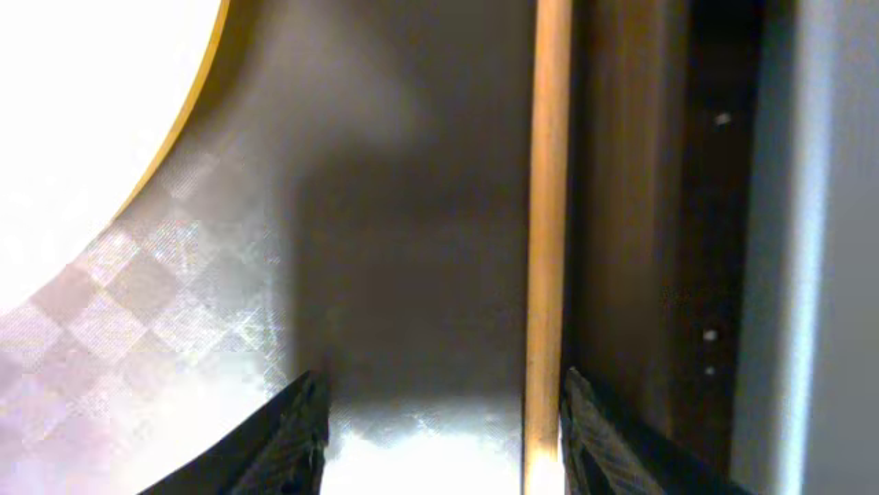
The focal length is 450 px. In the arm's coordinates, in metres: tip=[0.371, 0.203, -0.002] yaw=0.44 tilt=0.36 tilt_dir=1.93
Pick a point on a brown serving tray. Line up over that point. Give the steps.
Brown serving tray: at (385, 275)
Going straight down, the gripper lands at: (434, 400)
Offset right in the picture ≈ -0.011 m
Offset up in the picture ≈ 0.027 m
Picture right, in the arm's axes = (cos(yaw), sin(yaw)) = (cos(0.44), sin(0.44)) = (0.905, 0.426)
Picture up, in the arm's axes = (-sin(yaw), cos(yaw)) = (-0.426, 0.905)
Move = offset right * picture right + offset up * picture up = -0.011 * (0.905, 0.426) + 0.027 * (-0.426, 0.905) = (-0.021, 0.020) m
Target = tip + move = (0.371, 0.203) + (-0.021, 0.020) = (0.350, 0.223) m
Length of the move = sqrt((-0.021)^2 + 0.020^2) = 0.029 m
Lined up already (within 0.02 m)? 0.029 >= 0.02, so no
